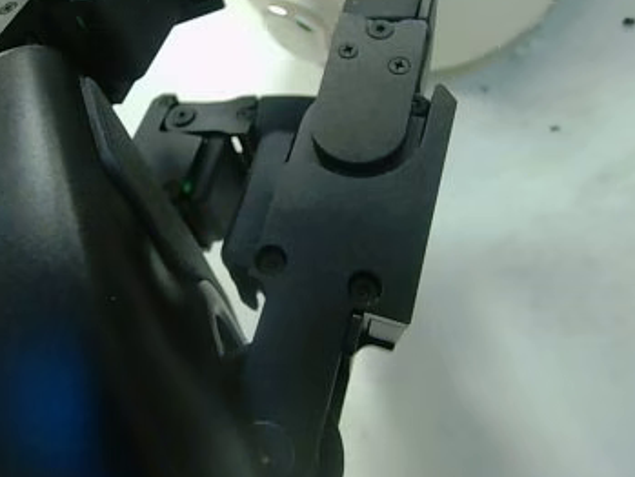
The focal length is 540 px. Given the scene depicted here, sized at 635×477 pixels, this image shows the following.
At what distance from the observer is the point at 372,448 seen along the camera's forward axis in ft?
0.584

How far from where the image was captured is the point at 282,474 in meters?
0.069

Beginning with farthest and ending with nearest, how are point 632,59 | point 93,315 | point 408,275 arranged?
point 632,59 > point 408,275 > point 93,315

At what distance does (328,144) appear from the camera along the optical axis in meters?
0.083

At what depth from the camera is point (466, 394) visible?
16.9 cm

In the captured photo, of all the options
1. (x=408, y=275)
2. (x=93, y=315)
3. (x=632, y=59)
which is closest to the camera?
(x=93, y=315)

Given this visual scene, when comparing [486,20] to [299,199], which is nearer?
[299,199]

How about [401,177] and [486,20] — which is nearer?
[401,177]

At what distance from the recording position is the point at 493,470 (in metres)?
0.157

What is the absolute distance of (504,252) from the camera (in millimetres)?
182

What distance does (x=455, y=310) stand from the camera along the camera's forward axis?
183mm

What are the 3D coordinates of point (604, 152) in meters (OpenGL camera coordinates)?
(0.089, 0.027, -0.178)

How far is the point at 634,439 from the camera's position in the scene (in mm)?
143

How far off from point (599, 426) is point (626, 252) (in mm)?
48

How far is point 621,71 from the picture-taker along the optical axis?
18.7cm

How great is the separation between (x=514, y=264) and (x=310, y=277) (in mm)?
119

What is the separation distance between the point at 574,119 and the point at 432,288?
74mm

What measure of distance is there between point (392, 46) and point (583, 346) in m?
0.107

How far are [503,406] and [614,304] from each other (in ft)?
0.134

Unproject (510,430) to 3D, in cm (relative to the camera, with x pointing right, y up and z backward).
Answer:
(5.2, -5.2, -15.9)

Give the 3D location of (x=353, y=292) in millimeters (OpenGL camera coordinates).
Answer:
(5, -7, -78)

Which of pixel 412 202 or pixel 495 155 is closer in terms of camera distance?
pixel 412 202

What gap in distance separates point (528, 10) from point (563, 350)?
4.98 inches
